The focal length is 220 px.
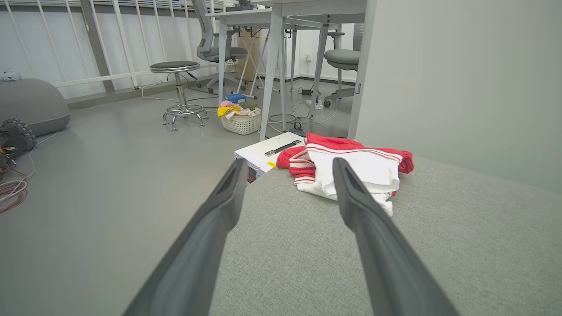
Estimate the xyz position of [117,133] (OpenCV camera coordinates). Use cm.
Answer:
(-131.8, -14.4, 170.9)

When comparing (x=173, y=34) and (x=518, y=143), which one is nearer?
(x=518, y=143)

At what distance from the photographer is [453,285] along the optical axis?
0.220 meters

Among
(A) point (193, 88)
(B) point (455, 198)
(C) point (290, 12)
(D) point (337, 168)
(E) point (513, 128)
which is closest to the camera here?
(D) point (337, 168)

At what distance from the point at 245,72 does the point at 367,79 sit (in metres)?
2.353

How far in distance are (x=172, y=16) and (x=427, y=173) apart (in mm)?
3087

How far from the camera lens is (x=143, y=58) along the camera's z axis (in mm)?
2468

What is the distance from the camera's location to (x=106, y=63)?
2210 mm

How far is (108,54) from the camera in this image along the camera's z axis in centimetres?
219.9

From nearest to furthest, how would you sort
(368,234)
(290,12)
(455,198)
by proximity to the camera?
(368,234), (455,198), (290,12)

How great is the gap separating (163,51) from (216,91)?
2.619 ft

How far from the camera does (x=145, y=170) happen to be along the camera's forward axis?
1228 millimetres

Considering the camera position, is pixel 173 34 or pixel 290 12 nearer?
pixel 290 12

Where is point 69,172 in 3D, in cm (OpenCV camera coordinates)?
(-125.6, 13.1, 122.8)

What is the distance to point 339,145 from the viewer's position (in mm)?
408

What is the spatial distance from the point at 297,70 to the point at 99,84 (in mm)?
2524

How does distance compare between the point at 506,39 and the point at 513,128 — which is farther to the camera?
the point at 513,128

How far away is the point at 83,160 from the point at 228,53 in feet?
5.863

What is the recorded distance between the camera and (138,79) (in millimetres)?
2522

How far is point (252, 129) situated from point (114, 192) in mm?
872

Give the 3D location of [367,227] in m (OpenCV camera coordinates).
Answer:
(0.029, 0.025, 0.070)

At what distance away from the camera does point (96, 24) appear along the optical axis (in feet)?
6.593

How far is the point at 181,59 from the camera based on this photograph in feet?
9.272
